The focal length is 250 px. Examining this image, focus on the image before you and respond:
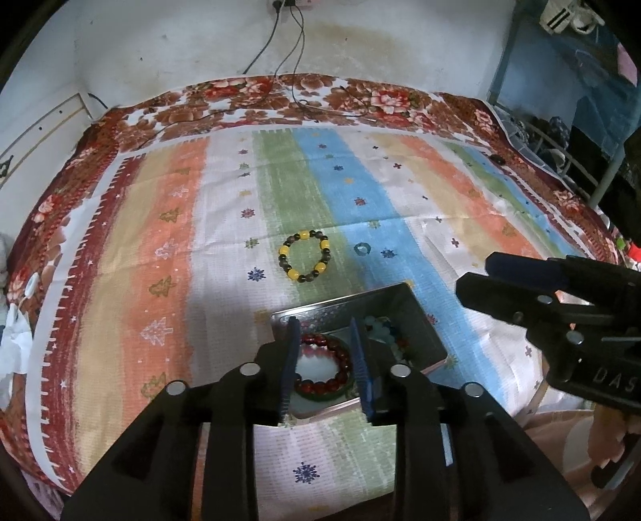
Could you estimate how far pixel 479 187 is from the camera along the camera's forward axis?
0.549 metres

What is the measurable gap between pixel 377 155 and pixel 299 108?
0.380 m

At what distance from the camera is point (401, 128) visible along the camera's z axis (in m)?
0.735

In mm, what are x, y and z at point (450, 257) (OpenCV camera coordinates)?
(204, -12, 365)

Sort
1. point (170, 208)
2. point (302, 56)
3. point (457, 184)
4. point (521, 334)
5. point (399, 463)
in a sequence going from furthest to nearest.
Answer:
1. point (302, 56)
2. point (457, 184)
3. point (170, 208)
4. point (521, 334)
5. point (399, 463)

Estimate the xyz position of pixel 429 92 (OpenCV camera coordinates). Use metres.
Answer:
(0.498, -0.815, 0.882)

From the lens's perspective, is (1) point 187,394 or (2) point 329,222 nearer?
(1) point 187,394

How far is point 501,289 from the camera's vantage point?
9.0 cm

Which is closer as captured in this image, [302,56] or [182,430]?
[182,430]

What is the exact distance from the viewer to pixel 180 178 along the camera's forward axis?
416 millimetres

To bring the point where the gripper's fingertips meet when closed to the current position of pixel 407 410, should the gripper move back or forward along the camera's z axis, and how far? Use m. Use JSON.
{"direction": "back", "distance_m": 0.073}

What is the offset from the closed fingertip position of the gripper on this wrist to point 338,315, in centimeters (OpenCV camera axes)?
(1.4, 1.6, 11.4)

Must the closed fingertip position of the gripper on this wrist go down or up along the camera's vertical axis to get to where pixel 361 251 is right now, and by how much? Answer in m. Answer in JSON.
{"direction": "up", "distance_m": 0.053}

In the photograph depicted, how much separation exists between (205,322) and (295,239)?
16.9 cm

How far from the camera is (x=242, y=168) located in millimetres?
454

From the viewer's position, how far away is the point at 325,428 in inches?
7.83

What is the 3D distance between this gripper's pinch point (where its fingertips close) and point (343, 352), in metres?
0.134

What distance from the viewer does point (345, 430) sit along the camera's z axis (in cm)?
19.9

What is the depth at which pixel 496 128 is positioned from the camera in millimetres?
897

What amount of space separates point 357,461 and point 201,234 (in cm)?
35.2

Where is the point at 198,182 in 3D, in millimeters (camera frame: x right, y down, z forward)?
(-244, -159, 412)

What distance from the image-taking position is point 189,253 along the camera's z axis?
1.013ft

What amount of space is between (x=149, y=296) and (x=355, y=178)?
416 mm

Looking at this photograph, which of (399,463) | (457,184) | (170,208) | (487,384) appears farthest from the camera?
(457,184)

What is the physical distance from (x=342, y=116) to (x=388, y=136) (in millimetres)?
180

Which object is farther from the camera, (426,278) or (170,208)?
(170,208)

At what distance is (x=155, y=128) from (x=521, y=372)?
1.073 metres
